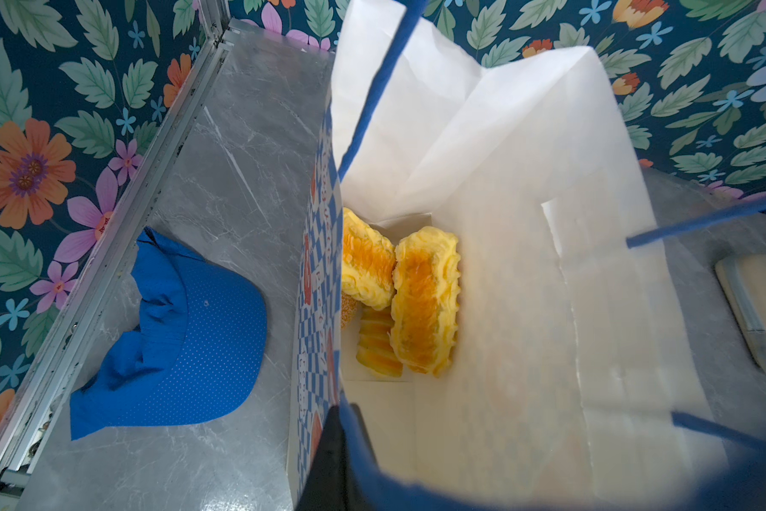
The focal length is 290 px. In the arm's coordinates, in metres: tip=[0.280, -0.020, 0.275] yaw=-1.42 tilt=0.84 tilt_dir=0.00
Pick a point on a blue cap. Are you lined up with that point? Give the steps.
Blue cap: at (183, 336)
Going straight down, the gripper lands at: (345, 422)
Gap right in the picture ≈ -0.134 m
Gap up in the picture ≈ 0.050 m
Picture right, in the arm's axes = (cos(yaw), sin(yaw)) = (cos(-1.42), sin(-1.42)) = (0.150, -0.989)
Picture up, in the arm's axes = (-sin(yaw), cos(yaw)) = (0.989, 0.150)
Move = gap right × picture right + gap up × picture up = -0.134 × (0.150, -0.989) + 0.050 × (0.989, 0.150) = (0.029, 0.140) m
Target = tip + move = (0.280, -0.020) + (0.029, 0.140) = (0.309, 0.120) m
Distance to move = √(0.029² + 0.140²) = 0.143 m
Lined up (within 0.02 m)? 0.143 ≥ 0.02, so no
